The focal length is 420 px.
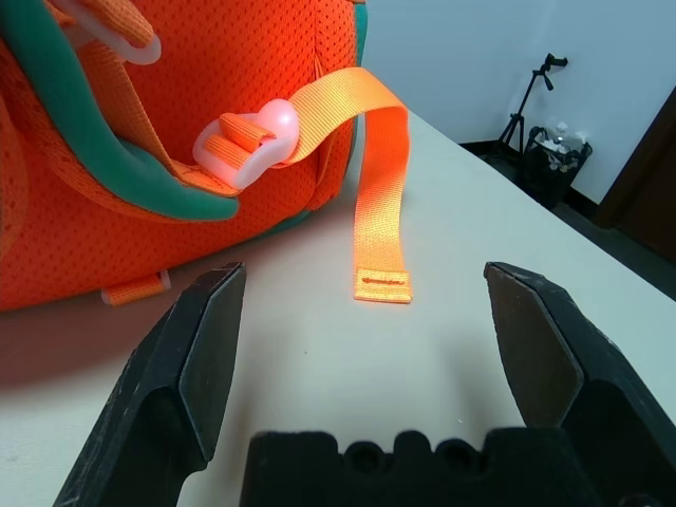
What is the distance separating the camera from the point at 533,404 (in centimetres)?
9.6

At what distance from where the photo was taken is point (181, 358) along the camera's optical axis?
8.0cm

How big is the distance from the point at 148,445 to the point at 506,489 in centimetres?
5.9

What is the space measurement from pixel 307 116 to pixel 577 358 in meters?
0.157

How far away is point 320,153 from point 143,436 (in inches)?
6.82

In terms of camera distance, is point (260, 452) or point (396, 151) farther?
point (396, 151)

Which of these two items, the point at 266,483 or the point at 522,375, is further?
the point at 522,375

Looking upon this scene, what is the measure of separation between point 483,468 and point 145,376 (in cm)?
6.0

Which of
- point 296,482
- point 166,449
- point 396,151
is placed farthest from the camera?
point 396,151

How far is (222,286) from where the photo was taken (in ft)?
0.352

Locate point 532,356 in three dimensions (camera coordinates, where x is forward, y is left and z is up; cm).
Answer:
(9.8, -4.8, -2.5)

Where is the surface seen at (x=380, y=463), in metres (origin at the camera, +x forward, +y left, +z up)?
(0.061, -0.007, -0.031)

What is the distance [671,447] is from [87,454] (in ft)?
0.306

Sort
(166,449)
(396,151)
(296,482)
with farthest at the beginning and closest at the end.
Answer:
(396,151) > (166,449) > (296,482)

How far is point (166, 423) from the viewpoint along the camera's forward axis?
0.257 ft

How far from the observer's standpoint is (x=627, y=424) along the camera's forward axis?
0.072m

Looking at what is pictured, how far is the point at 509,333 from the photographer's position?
11.3 cm

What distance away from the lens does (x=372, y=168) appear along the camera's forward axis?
0.262 m

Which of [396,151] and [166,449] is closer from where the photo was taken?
[166,449]

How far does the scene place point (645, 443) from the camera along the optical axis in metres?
0.068

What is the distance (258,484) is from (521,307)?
79 mm

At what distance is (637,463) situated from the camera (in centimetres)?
6.9

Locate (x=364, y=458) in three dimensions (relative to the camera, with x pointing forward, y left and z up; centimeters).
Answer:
(6.3, -0.5, -3.1)
